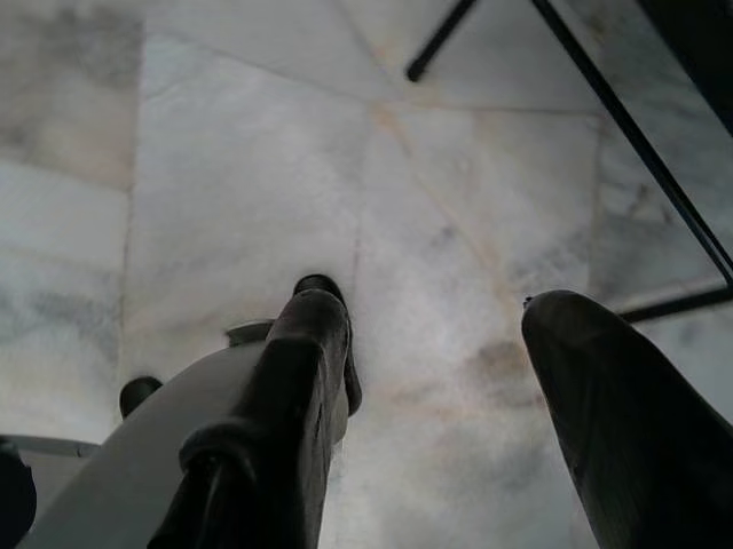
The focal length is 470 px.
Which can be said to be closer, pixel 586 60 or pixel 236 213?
pixel 586 60

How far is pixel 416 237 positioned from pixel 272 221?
7.85 inches

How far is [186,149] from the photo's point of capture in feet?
2.101

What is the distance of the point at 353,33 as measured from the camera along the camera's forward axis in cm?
63.9

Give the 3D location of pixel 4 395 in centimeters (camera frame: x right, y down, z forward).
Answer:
(-50.6, 17.5, 64.1)

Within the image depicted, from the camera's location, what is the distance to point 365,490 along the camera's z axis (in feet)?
2.107

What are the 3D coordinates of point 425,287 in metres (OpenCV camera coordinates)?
(0.079, 0.025, 0.639)

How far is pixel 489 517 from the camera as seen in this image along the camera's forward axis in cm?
64.2

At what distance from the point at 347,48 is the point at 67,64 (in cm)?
39.4

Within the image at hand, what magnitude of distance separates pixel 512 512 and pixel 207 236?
0.570m

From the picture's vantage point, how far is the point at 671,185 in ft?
1.545

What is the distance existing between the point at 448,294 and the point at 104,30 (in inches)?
23.78

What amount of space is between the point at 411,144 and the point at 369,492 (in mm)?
485

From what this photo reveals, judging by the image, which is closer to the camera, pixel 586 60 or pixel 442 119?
pixel 586 60

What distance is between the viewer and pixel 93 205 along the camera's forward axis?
64.1 centimetres

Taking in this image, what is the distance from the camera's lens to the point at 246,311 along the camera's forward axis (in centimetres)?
63.8

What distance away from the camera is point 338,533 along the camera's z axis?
0.643 m

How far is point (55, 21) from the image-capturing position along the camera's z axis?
647 mm

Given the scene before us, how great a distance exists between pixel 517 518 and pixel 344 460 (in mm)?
254

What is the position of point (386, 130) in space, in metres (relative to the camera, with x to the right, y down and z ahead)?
(0.026, -0.190, 0.639)
